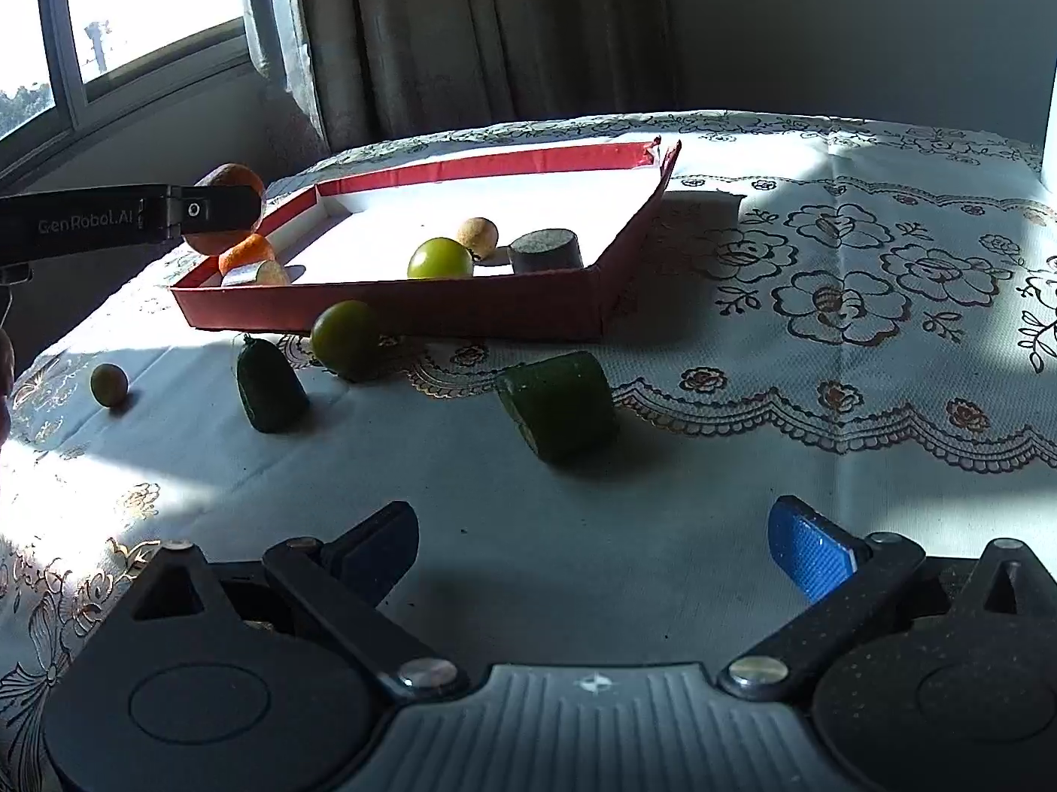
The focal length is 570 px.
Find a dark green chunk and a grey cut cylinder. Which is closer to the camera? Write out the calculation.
Dark green chunk: at (559, 404), depth ~ 17.6 cm
Grey cut cylinder: at (545, 250), depth ~ 24.5 cm
Comparison: 17.6 < 24.5
Answer: dark green chunk
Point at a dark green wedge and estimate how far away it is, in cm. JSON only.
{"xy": [271, 385], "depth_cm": 21.8}
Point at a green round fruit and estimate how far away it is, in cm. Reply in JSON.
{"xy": [440, 257], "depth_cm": 27.1}
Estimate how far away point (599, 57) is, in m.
1.107
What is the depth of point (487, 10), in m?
0.836
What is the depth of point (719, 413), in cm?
19.6
